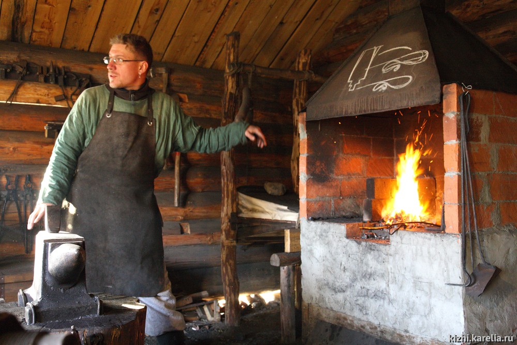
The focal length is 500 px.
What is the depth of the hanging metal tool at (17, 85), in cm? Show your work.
Edges: (27, 62), (9, 104)
Physical size parallel to the image plane ≈ 39.9 cm
Size in pixels = √((27 - 9)² + (104 - 62)²) = 46 px
Depth = focal length · physical size / size in pixels = 500 · 39.9 / 46 = 433.7 cm
